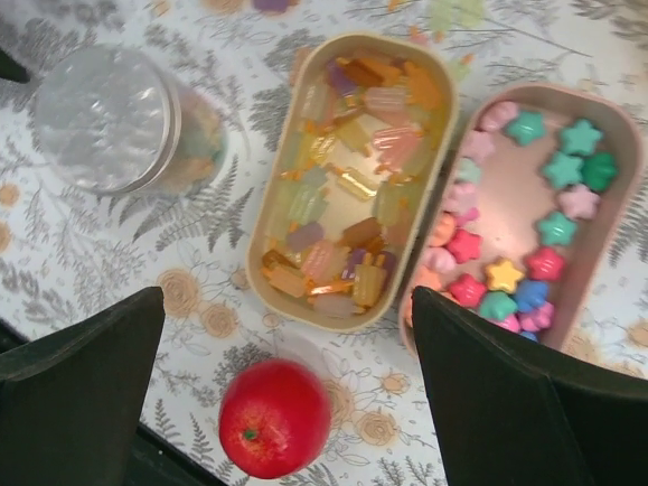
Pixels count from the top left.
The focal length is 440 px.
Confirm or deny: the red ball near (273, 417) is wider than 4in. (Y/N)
N
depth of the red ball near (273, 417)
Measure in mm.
About 276mm
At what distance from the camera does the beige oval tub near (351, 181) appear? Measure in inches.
About 12.4in
